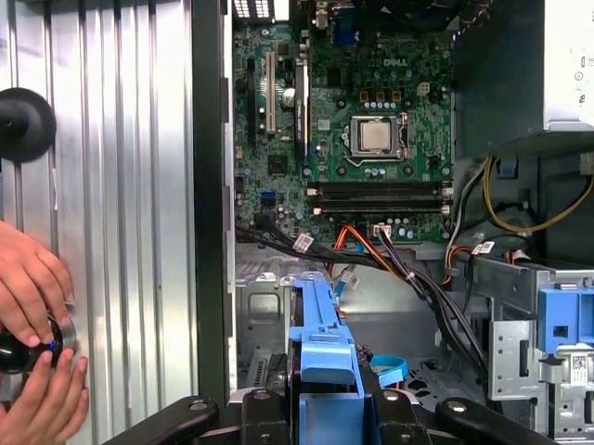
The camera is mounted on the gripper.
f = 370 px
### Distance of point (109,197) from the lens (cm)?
42.4cm

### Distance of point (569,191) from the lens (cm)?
37.6cm

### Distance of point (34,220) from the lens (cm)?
42.3cm

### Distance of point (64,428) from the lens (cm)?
41.6cm

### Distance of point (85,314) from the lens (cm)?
42.8cm

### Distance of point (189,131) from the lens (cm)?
42.0cm

